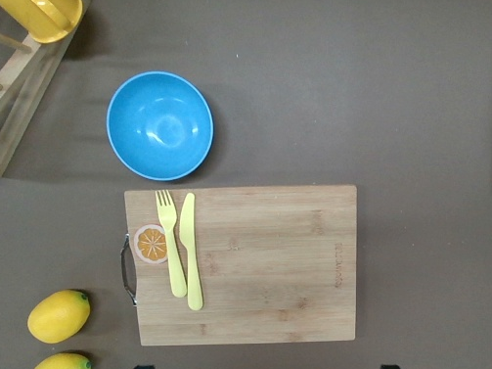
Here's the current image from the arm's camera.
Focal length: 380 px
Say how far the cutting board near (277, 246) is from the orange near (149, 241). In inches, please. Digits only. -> 7.3
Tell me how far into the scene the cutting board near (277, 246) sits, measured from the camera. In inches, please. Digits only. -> 21.7
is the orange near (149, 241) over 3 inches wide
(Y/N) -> N
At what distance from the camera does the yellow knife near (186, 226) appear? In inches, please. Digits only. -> 21.3
